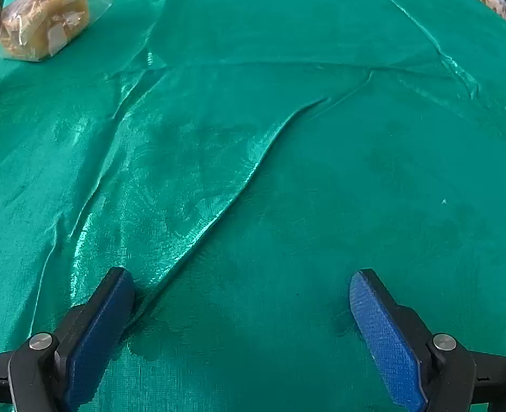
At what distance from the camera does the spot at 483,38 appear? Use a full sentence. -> The picture puts the spot at 483,38 at a depth of 258 mm.
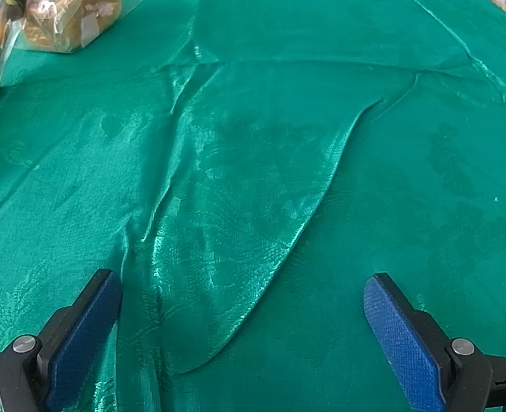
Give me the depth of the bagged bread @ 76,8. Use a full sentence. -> As far as I can tell, the bagged bread @ 76,8 is 176 mm from the camera.
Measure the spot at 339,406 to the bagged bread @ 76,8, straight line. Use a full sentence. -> The estimated distance from the bagged bread @ 76,8 to the spot at 339,406 is 269 mm.
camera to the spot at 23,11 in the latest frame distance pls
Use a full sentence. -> As far as I can tell, the spot at 23,11 in the latest frame is 174 mm from the camera.
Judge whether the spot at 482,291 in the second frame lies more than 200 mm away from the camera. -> No
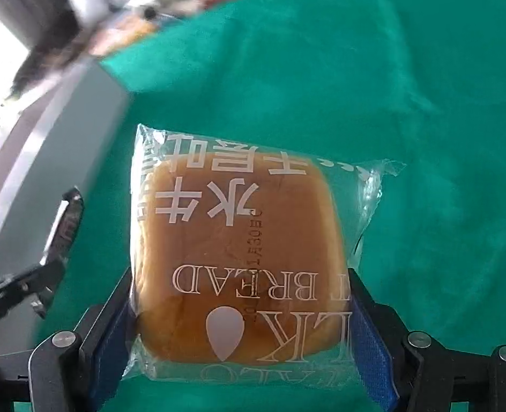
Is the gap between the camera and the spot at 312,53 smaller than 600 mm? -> Yes
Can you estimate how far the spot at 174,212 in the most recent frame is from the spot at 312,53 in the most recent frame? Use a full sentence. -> Going straight from the spot at 312,53 in the most recent frame to the spot at 174,212 in the most recent frame covers 288 mm.
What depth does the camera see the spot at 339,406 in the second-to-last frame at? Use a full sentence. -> Seen from the camera, the spot at 339,406 in the second-to-last frame lies at a depth of 92 mm.
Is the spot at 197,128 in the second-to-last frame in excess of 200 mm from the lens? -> No
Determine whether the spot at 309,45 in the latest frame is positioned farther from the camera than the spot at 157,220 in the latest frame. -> Yes
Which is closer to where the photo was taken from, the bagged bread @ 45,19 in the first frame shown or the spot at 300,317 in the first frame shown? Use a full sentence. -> Out of the bagged bread @ 45,19 in the first frame shown and the spot at 300,317 in the first frame shown, closest to the camera is the spot at 300,317 in the first frame shown.
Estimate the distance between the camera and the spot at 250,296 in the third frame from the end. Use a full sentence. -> The range from the camera to the spot at 250,296 in the third frame from the end is 115 mm.
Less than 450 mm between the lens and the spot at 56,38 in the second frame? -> Yes
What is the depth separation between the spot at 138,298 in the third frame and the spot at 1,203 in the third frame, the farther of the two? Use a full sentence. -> Depth-wise, the spot at 1,203 in the third frame exceeds the spot at 138,298 in the third frame by 217 mm.
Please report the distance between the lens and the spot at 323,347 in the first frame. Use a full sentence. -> In camera coordinates, the spot at 323,347 in the first frame has a depth of 105 mm.
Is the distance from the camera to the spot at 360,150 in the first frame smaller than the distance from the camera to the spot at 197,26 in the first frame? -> Yes
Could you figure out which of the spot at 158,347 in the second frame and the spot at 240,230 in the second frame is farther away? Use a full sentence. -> Checking the spot at 158,347 in the second frame against the spot at 240,230 in the second frame, the farther from the camera turns out to be the spot at 240,230 in the second frame.
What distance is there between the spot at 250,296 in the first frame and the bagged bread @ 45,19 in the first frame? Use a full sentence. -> In the real scene, the spot at 250,296 in the first frame and the bagged bread @ 45,19 in the first frame are separated by 242 mm, point to point.
